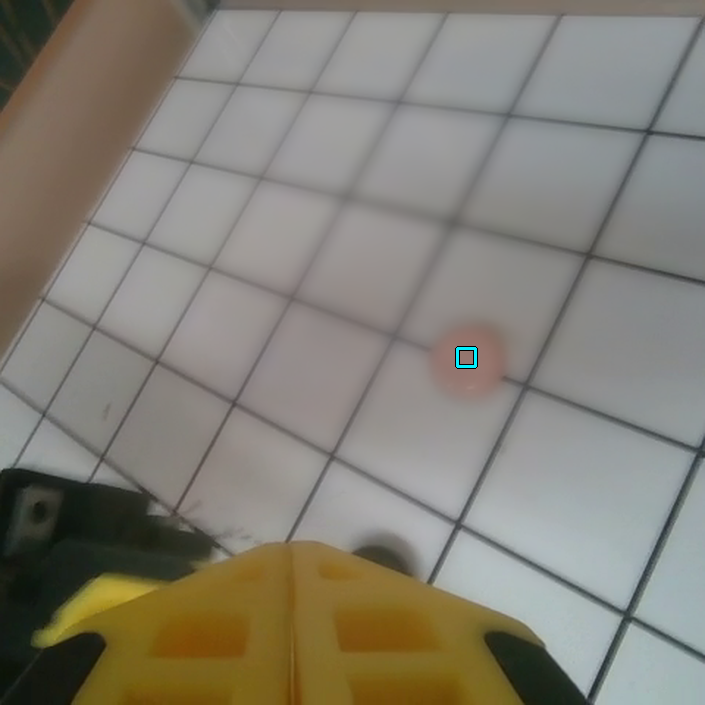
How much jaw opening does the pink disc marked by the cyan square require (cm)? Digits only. 5.0
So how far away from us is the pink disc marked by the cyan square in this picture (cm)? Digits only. 38.5
